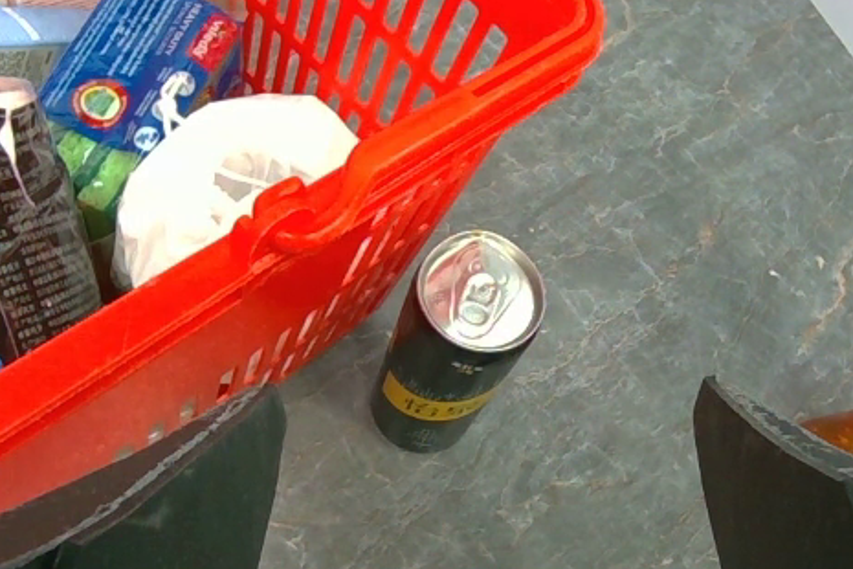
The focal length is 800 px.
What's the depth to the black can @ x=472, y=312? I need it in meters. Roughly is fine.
0.32 m
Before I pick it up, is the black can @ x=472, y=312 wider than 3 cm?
Yes
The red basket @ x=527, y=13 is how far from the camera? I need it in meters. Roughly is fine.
0.29 m
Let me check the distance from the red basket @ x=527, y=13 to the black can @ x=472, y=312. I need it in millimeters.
115 mm
